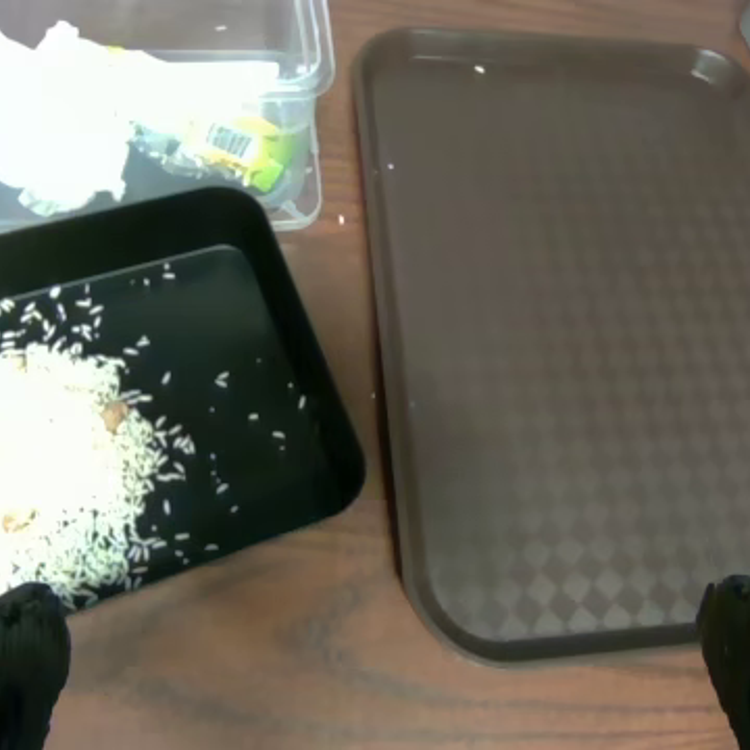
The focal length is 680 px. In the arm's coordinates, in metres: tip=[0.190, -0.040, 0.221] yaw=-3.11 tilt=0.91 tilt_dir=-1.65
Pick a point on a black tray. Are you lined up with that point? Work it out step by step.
Black tray: at (651, 436)
Where the gripper would land if lowered straight down: (298, 674)
Offset right in the picture ≈ 0.185 m
Offset up in the picture ≈ 0.122 m
Picture right, in the arm's axes = (cos(yaw), sin(yaw)) = (cos(-3.11), sin(-3.11)) = (-1.000, -0.032)
Picture up, in the arm's axes = (-sin(yaw), cos(yaw)) = (0.032, -1.000)
Move = offset right × picture right + offset up × picture up = 0.185 × (-1.000, -0.032) + 0.122 × (0.032, -1.000) = (-0.181, -0.128) m
New position = tip + move = (0.190, -0.040) + (-0.181, -0.128) = (0.009, -0.168) m
Length of the move = √((-0.181)² + (-0.128)²) = 0.222 m
Lined up (within 0.02 m)? 0.222 ≥ 0.02, so no
